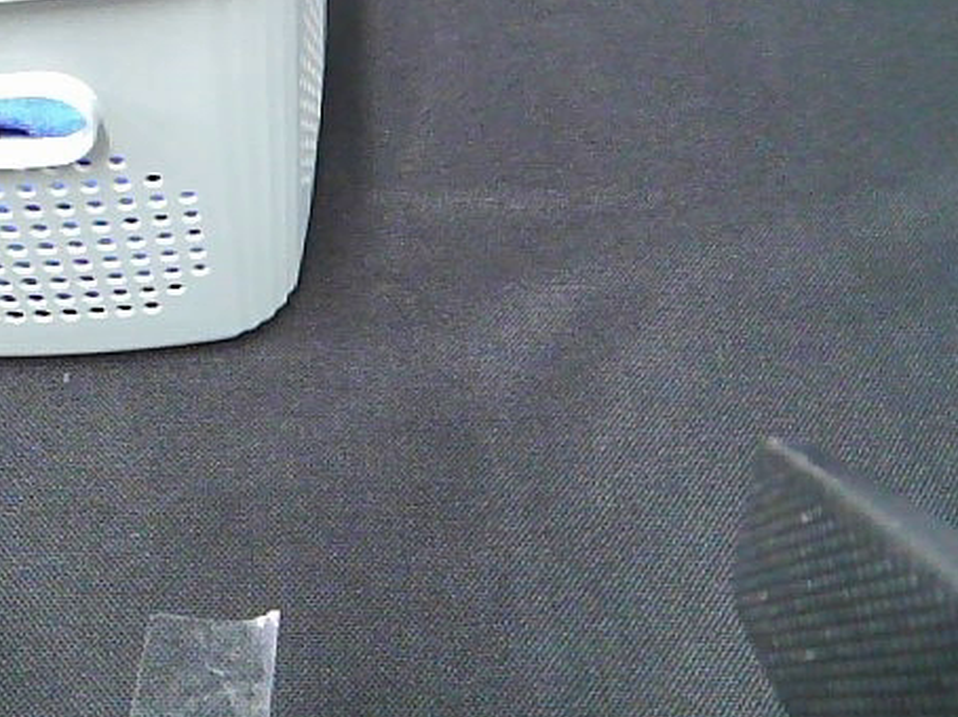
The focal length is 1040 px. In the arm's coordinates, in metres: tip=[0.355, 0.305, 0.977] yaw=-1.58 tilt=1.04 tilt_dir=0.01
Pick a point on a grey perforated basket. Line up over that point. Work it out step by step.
Grey perforated basket: at (20, 239)
Spot straight below the gripper: below the picture
Error right in the picture ~ -0.107 m
Error up in the picture ~ 0.174 m
Picture right, in the arm's axes = (cos(yaw), sin(yaw)) = (cos(-1.58), sin(-1.58)) = (-0.009, -1.000)
Picture up, in the arm's axes = (-sin(yaw), cos(yaw)) = (1.000, -0.009)
Move = error right * picture right + error up * picture up = -0.107 * (-0.009, -1.000) + 0.174 * (1.000, -0.009) = (0.175, 0.105) m
New position = tip + move = (0.355, 0.305) + (0.175, 0.105) = (0.530, 0.410) m
Distance to move = sqrt(0.175**2 + 0.105**2) = 0.204 m
Already lined up (within 0.02 m)? 0.204 >= 0.02, so no
